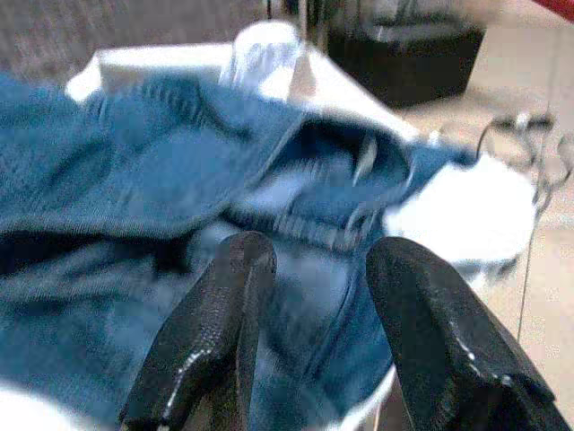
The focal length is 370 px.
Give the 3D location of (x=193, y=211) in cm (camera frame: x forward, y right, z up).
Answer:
(19.2, -5.1, 0.1)

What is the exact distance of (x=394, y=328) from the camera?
8.6cm

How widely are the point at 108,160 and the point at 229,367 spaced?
0.211 m

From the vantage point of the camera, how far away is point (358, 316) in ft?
0.505

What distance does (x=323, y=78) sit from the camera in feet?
1.147

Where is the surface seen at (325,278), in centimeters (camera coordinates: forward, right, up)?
(15.6, 1.5, -2.8)

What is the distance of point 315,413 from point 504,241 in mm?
140

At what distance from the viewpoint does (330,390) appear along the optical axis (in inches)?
5.76

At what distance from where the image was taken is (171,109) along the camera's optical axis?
11.05 inches

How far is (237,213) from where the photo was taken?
0.184 metres

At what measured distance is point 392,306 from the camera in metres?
0.087

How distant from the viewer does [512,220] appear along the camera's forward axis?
212 mm

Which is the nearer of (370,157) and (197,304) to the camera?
(197,304)

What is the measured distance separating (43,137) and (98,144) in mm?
30

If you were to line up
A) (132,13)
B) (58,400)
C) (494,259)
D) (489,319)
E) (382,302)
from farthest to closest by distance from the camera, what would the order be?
(132,13), (494,259), (58,400), (382,302), (489,319)

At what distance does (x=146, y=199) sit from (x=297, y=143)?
89 millimetres

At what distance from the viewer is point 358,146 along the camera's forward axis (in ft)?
0.671

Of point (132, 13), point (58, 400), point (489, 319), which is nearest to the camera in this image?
point (489, 319)

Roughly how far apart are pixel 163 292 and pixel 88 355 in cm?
3.6

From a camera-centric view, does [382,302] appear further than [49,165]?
No

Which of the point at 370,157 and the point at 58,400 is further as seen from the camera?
the point at 370,157

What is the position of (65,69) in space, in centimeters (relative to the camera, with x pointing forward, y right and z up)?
(42.8, -26.4, 16.9)
